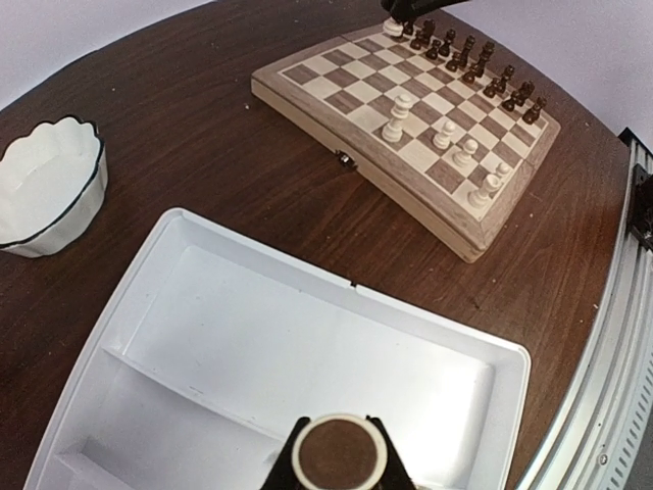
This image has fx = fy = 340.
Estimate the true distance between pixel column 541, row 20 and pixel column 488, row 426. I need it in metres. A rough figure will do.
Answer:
Straight-line distance, pixel column 541, row 20 to pixel column 488, row 426: 0.68 m.
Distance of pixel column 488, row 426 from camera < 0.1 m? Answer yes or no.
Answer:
no
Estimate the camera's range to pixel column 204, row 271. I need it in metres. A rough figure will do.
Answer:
The distance between the lens and pixel column 204, row 271 is 0.24 m.
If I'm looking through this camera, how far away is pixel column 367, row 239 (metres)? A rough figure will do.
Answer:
The depth at pixel column 367, row 239 is 0.28 m.
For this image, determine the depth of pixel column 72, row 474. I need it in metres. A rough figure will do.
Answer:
Relative to the camera, pixel column 72, row 474 sits at a depth of 0.14 m.
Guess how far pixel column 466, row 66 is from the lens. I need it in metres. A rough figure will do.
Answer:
The distance from the camera to pixel column 466, row 66 is 0.40 m.
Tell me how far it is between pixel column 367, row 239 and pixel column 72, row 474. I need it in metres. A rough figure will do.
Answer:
The direct distance between pixel column 367, row 239 and pixel column 72, row 474 works out to 0.27 m.
